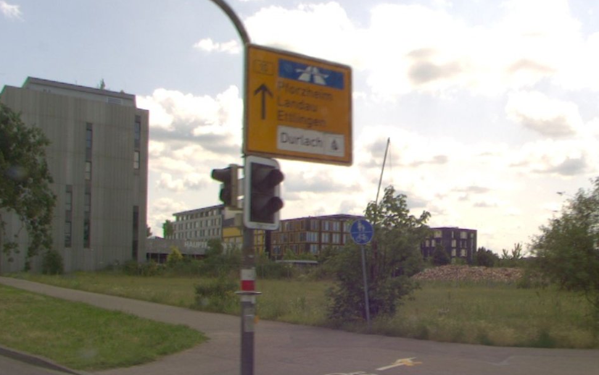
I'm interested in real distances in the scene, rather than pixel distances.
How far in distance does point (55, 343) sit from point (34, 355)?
1.28 m

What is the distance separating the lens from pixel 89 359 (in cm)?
1072

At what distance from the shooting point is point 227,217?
9.92 m

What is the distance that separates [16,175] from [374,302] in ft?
70.8

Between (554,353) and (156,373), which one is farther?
(554,353)

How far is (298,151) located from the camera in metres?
9.11

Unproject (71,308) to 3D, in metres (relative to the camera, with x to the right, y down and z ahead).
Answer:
(-8.15, 4.26, 23.08)

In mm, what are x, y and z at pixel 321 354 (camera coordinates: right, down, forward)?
(426, 3051, 11404)

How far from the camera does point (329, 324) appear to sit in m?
15.9

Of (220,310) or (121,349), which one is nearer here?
(121,349)

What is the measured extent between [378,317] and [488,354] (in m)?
6.34

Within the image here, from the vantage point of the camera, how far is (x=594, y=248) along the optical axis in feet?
42.1

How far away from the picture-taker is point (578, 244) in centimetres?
1278

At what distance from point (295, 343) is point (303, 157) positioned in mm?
5096

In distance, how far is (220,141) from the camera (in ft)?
29.2

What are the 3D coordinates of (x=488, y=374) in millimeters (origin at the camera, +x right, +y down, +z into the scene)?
(3044, 2883, 9229)

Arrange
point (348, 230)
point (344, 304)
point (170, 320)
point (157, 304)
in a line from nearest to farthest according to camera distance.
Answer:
point (344, 304) < point (348, 230) < point (170, 320) < point (157, 304)

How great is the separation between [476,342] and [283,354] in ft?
13.9

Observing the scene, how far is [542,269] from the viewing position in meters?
13.5

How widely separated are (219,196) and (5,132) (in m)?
24.2

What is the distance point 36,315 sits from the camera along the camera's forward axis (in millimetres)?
19668

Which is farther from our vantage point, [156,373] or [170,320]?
[170,320]

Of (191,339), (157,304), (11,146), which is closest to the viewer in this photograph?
(191,339)
